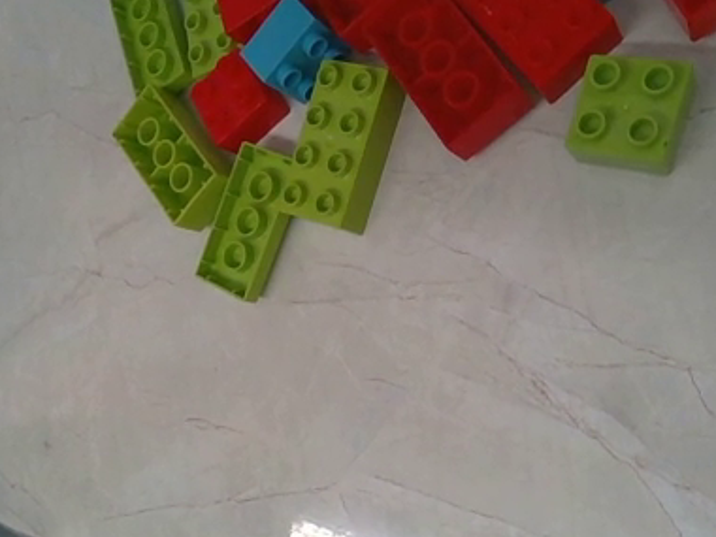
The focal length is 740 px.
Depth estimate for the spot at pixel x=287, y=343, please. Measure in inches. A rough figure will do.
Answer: In camera coordinates, the spot at pixel x=287, y=343 has a depth of 13 inches.
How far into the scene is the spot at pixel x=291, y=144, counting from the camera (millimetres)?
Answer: In this image, the depth of the spot at pixel x=291, y=144 is roughly 331 millimetres.
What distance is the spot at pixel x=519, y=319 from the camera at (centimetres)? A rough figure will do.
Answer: The spot at pixel x=519, y=319 appears at a camera distance of 27 centimetres.
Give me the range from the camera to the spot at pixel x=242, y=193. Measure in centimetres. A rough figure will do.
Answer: In this image, the depth of the spot at pixel x=242, y=193 is roughly 33 centimetres.
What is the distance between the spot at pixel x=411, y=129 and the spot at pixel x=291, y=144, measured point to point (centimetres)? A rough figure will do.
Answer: The distance from the spot at pixel x=411, y=129 to the spot at pixel x=291, y=144 is 6 centimetres.
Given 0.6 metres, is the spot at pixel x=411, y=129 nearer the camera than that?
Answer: Yes
